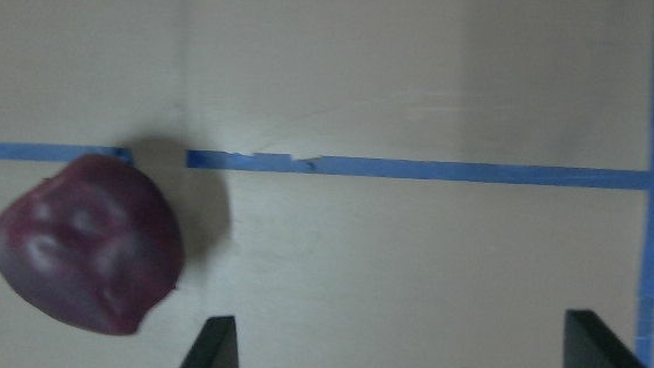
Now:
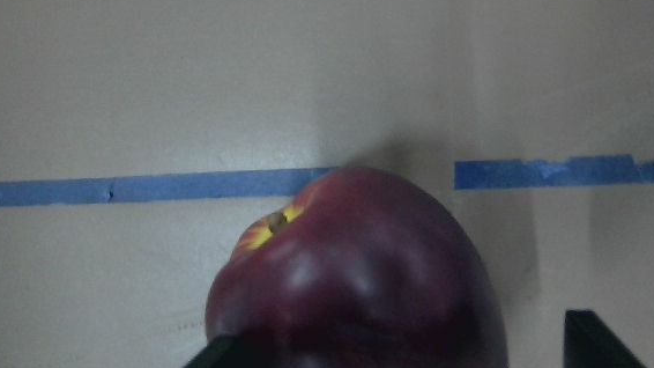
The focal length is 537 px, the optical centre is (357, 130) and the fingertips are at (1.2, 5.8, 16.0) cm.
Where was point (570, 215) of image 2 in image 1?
[254, 189]
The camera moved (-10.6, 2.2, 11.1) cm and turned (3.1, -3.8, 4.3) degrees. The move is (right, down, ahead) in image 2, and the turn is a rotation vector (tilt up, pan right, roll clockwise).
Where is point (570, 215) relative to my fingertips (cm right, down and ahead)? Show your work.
In image 1: (254, 189)
Lens distortion: small
Without the rotation = (254, 189) rotated by (-3.1, 3.8, -4.3) degrees = (296, 224)
Disparity in x = 296 - 570 = -274 px
Pixels from centre = 296 - 357 = -61 px
Depth = (focal length * move right - pixels from centre * move ahead) / disparity = (537 * (-10.6) - (-61) * 11.1) / (-274) = (-5692.2 - (-677.1)) / (-274) = -5015.1 / (-274) = 18.3 cm
Right of the camera = (x - centre x) * depth / focal length = (570 - 357) * 18.3 / 537 = 7.3 cm
Down from the camera = (y - centre y) * depth / focal length = (215 - 130) * 18.3 / 537 = 2.9 cm
From the fingertips = (right, down, depth) - fingertips = (7.3, 2.9, 18.3) - (1.2, 5.8, 16.0) = (6.1, -2.9, 2.3) cm
Between the fingers? no
